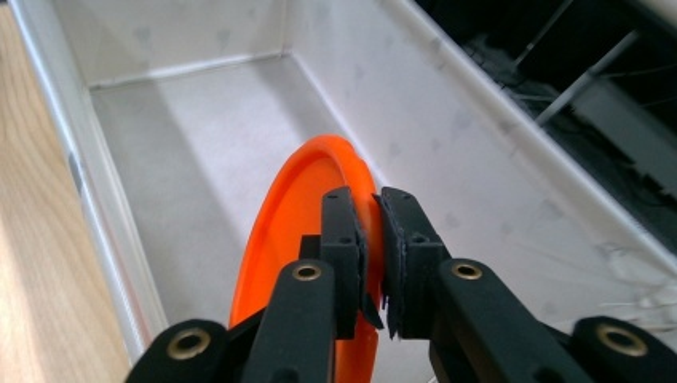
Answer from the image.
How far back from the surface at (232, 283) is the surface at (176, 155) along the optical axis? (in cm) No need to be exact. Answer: 5 cm
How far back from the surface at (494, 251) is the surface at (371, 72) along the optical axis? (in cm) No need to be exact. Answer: 6 cm
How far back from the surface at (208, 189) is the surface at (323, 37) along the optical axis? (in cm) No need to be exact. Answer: 7 cm
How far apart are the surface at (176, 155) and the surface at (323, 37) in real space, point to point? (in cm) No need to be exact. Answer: 23 cm
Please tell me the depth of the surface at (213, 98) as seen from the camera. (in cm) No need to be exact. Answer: 42 cm
